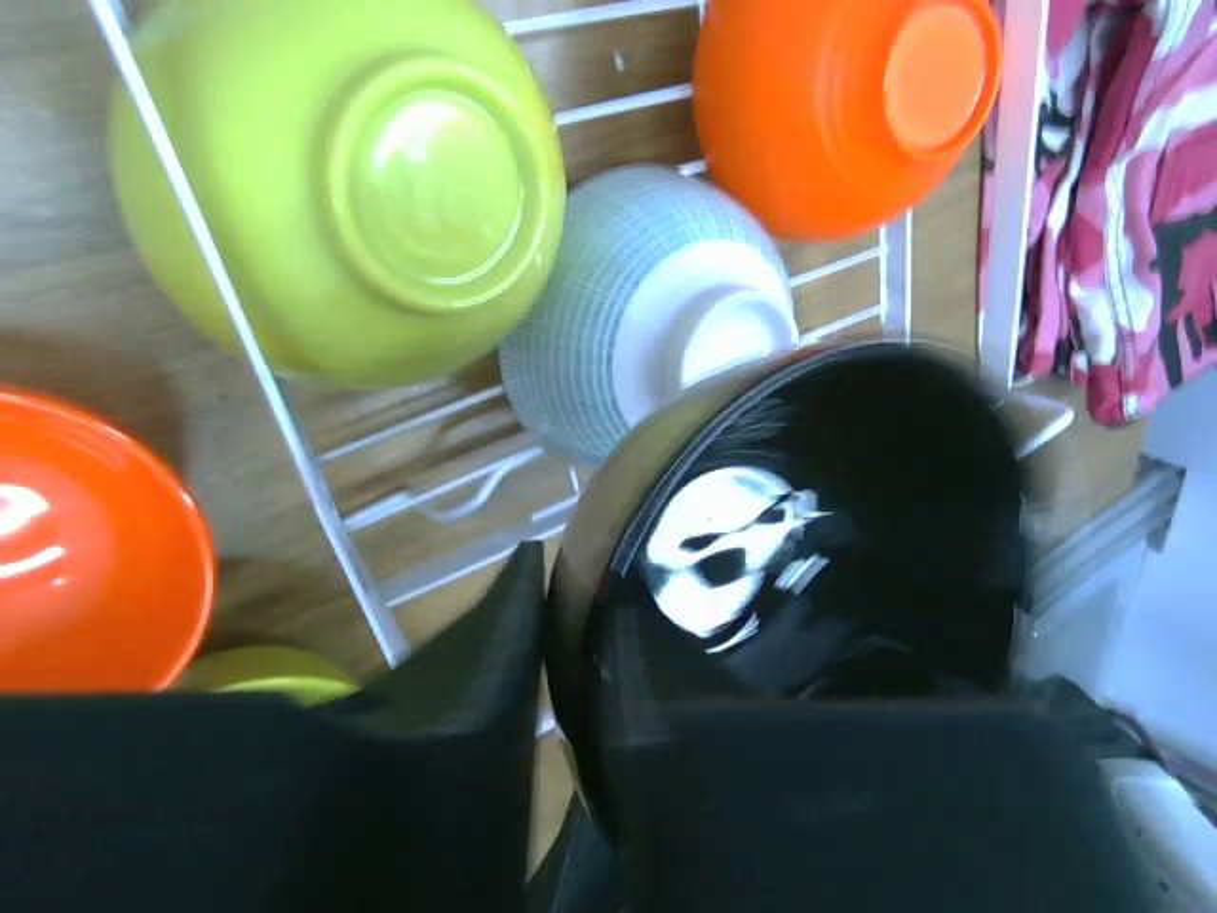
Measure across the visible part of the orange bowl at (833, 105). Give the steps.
Real size ≈ 9.3 cm
Edge pixels: (696, 119), (985, 119)
Size in pixels = 985 - 696 = 289 px
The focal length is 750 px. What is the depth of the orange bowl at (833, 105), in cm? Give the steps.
Depth = focal length * real size / size in pixels = 750 * 9.3 / 289 = 24.1 cm
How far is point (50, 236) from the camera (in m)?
0.212
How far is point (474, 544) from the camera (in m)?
0.325
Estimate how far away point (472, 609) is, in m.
0.105
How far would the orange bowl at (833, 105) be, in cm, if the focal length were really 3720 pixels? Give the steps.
Depth = focal length * real size / size in pixels = 3720 * 9.3 / 289 = 119.7 cm
